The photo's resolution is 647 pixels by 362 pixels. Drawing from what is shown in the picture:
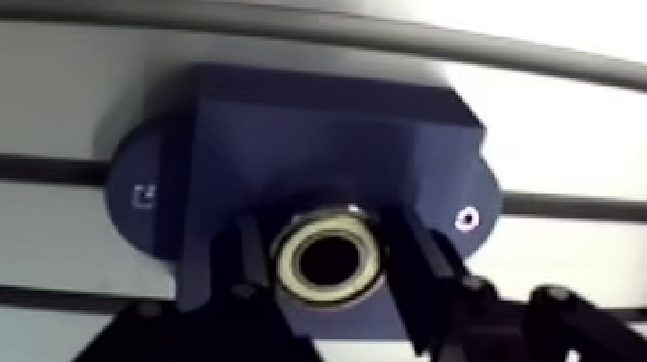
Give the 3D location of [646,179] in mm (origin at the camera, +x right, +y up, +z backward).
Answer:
(117, 0, -227)

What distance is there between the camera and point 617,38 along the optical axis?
0.643 ft

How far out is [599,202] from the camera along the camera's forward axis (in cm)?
23.8

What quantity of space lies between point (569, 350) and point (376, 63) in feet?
0.31

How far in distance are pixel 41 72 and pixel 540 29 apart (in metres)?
0.14

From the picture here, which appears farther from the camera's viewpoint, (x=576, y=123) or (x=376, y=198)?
(x=576, y=123)

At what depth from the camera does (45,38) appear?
16.6 cm

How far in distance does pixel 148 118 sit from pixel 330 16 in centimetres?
5.7

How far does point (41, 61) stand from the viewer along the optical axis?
169mm

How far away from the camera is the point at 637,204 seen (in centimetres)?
24.3

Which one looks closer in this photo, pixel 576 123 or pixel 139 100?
pixel 139 100

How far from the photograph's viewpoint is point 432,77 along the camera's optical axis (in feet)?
0.63

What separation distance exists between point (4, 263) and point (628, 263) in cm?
22.6

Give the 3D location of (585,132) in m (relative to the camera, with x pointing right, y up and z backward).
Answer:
(0.086, 0.015, -0.212)

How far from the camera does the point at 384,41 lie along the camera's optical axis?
190 mm

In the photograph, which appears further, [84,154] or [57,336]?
[57,336]

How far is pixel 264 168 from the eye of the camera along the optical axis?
17.1 cm
